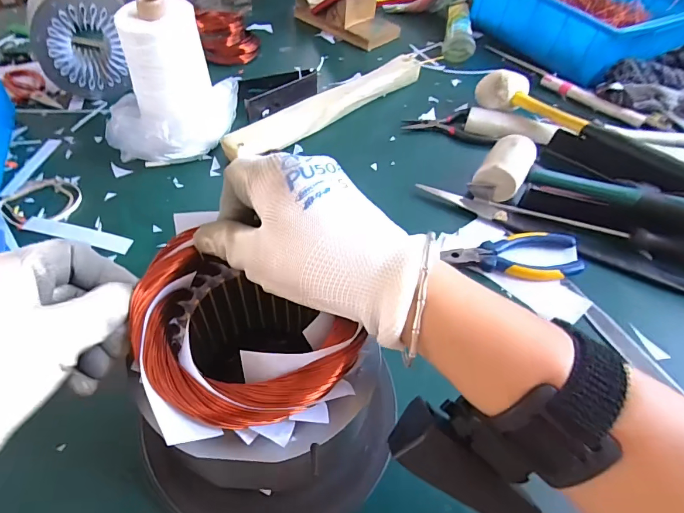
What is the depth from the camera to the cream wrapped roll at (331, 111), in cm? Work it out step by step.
Edges: (224, 155), (421, 66)
Actual span across the view ≈ 30.1 cm
Apparent span = √((421 − 224)² + (155 − 66)²) = 216 px
Focal length ≈ 410 px
Distance = focal length × actual span ÷ apparent span = 410 × 30.1 ÷ 216 = 57.1 cm
